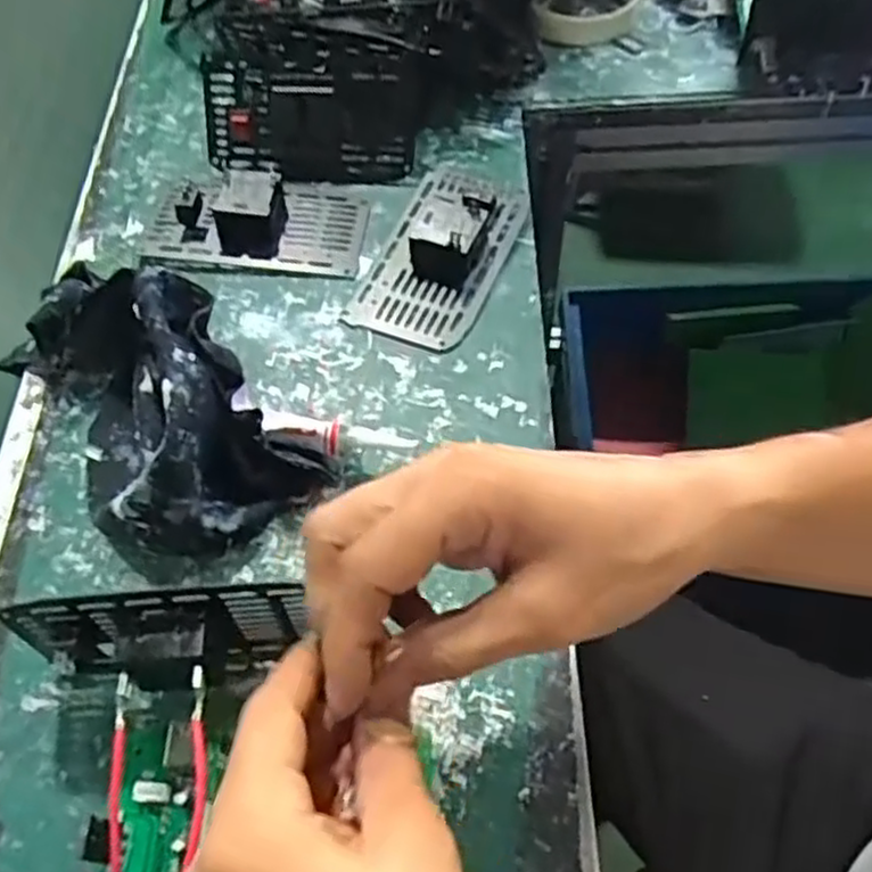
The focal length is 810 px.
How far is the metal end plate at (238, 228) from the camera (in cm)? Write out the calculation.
Opposite edges: (157, 214), (365, 230)
Actual span ≈ 12.7 cm
Span in the image = √((365 − 157)² + (230 − 214)²) = 209 px
Distance = focal length × actual span / span in the image = 810 × 12.7 / 209 = 49.2 cm
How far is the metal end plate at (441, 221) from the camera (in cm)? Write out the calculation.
Opposite edges: (489, 181), (392, 339)
Actual span ≈ 10.7 cm
Span in the image = √((489 − 392)² + (339 − 181)²) = 185 px
Distance = focal length × actual span / span in the image = 810 × 10.7 / 185 = 46.8 cm
